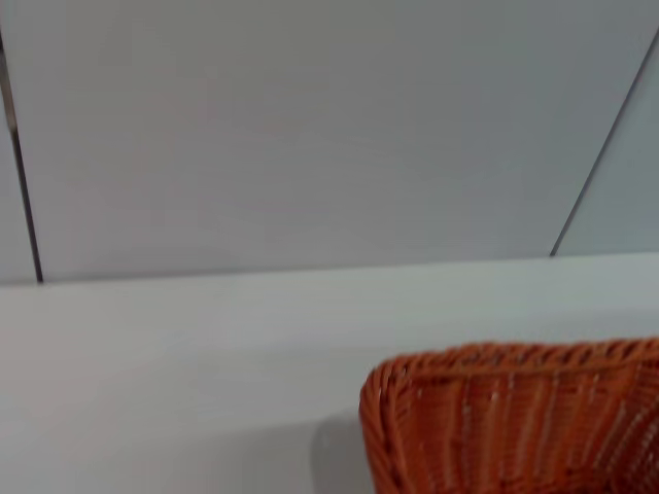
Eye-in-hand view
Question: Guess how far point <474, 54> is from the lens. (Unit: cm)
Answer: 43.0 centimeters

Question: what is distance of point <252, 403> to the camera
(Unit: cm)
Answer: 42.7 centimeters

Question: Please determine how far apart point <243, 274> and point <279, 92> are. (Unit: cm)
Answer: 17.0 centimeters

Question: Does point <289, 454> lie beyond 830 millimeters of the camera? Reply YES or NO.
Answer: NO

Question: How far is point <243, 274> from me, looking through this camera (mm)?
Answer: 526 millimeters

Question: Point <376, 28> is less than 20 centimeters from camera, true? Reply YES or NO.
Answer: NO

